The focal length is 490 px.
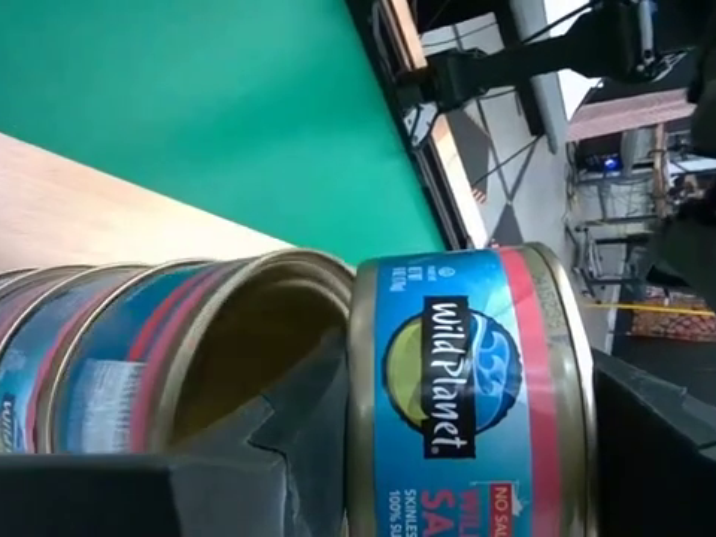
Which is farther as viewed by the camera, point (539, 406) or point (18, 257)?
point (18, 257)

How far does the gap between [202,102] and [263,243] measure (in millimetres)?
224

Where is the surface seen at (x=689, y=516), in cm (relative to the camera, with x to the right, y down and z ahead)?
(4.2, 3.2, 5.7)

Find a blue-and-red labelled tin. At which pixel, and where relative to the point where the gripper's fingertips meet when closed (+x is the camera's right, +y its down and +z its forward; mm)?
(467, 391), offset (-3, 2, -25)

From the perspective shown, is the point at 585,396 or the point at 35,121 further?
the point at 35,121

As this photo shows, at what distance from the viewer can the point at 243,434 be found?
64 millimetres

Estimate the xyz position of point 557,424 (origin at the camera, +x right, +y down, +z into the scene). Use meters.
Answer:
(0.034, 0.027, 0.079)

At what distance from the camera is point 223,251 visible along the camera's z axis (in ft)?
1.167

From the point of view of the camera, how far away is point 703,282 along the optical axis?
183 mm

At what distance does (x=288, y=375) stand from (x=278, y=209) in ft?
1.741

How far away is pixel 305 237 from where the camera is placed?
2.088 feet

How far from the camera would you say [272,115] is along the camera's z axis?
59.8 cm

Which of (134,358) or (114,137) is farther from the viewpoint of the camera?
(114,137)

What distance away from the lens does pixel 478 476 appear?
7.9 cm

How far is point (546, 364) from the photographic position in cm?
8.3

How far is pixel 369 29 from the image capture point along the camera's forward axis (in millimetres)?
729

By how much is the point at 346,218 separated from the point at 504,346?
626 mm

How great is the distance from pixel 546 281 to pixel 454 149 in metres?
0.930
